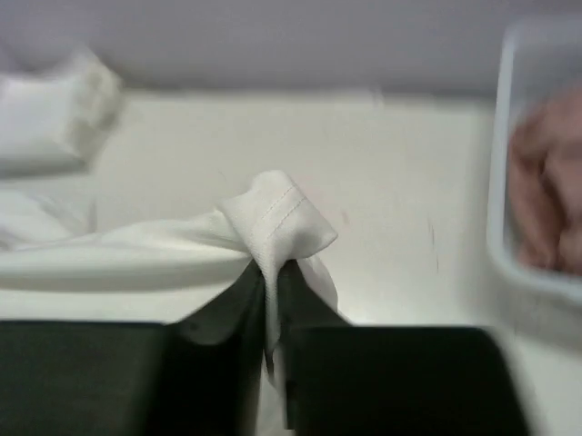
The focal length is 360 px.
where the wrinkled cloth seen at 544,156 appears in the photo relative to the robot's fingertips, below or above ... above
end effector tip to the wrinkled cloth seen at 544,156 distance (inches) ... 13.1
